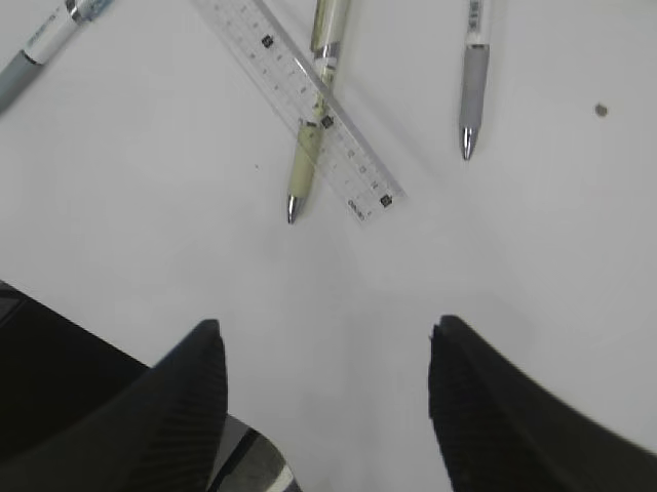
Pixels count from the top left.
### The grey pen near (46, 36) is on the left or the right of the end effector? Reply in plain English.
From the hand's current position, the grey pen near (46, 36) is to the left.

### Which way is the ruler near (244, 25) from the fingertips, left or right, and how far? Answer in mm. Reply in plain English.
The lateral move that lines the hand up with the ruler near (244, 25) is 38 millimeters left.

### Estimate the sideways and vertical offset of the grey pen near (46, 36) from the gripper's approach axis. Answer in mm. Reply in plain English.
To center the grey pen near (46, 36) on the tool axis, the gripper moves 141 millimeters left and 54 millimeters up.

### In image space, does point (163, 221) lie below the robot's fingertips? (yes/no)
No.

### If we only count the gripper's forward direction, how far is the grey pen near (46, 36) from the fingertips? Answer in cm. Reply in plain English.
Counting only the direction the gripper points, the grey pen near (46, 36) is ahead of the jaw tips by 18.4 centimeters.

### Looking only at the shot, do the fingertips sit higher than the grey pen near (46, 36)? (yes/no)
No.

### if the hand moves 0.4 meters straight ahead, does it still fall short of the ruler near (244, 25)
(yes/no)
no

